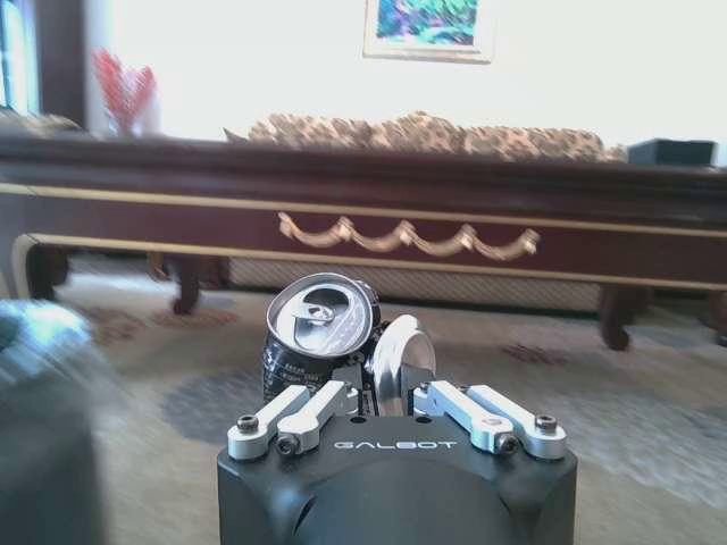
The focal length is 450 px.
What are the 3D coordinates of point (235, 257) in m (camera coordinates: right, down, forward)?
(-0.229, -0.035, 0.835)

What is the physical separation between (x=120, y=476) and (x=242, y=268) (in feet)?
4.633

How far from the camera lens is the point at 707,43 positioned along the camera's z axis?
255.8cm

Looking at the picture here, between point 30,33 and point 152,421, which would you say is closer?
point 152,421

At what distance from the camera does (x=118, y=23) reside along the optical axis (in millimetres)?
2812

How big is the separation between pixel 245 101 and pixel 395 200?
7.861 feet

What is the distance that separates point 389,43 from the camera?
2.701 metres

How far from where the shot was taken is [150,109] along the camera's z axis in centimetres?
287.9

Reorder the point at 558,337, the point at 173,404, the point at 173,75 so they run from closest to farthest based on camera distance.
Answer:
the point at 173,404, the point at 558,337, the point at 173,75

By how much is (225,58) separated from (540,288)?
7.676 ft

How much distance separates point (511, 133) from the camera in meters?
2.434

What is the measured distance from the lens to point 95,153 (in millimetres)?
799

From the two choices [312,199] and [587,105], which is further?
[587,105]

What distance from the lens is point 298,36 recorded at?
107.90 inches

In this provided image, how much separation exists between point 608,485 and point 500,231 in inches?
17.37

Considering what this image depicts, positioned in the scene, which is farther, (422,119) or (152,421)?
(422,119)

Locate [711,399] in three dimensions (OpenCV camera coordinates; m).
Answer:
(0.873, 0.305, 1.087)

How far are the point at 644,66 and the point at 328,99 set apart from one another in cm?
189.0

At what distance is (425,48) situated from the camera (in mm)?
2687

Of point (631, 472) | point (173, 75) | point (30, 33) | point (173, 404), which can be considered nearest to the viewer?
point (631, 472)

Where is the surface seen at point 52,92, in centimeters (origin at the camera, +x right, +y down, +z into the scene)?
(-179.9, -108.4, 260.2)

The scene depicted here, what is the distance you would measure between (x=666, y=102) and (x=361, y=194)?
273.4cm

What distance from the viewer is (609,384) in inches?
45.01
